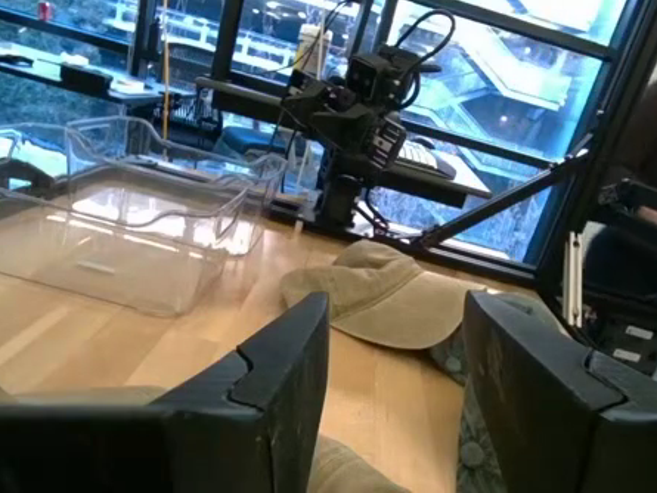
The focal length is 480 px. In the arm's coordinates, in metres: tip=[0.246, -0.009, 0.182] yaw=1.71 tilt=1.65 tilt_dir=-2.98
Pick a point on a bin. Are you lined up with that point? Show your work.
Bin: at (99, 226)
Spot straight below the gripper: below the image
Offset right in the image ≈ -0.210 m
Offset up in the image ≈ 0.305 m
Image right, in the arm's axes = (cos(yaw), sin(yaw)) = (cos(1.71), sin(1.71)) = (-0.139, 0.990)
Image up, in the arm's axes = (-sin(yaw), cos(yaw)) = (-0.990, -0.139)
Move = offset right × image right + offset up × image up = -0.210 × (-0.139, 0.990) + 0.305 × (-0.990, -0.139) = (-0.273, -0.250) m
New position = tip + move = (0.246, -0.009) + (-0.273, -0.250) = (-0.027, -0.259) m
Distance to move = √((-0.273)² + (-0.250)²) = 0.370 m
Lined up (within 0.02 m)? 0.370 ≥ 0.02, so no
